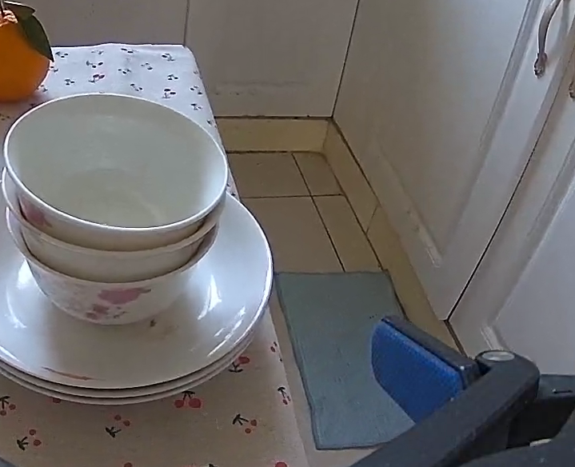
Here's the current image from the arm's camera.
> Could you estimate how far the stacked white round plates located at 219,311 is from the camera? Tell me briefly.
Measured from the camera, the stacked white round plates located at 219,311 is 341 mm away.
